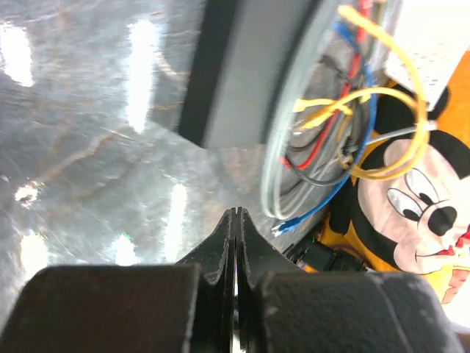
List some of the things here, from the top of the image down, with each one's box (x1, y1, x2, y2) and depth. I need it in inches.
1. gray cable: [261, 0, 341, 217]; 7.7 in
2. yellow cable: [300, 99, 352, 129]; 12.8 in
3. gray cable: [272, 114, 349, 219]; 16.1 in
4. yellow cable: [336, 116, 351, 143]; 15.9 in

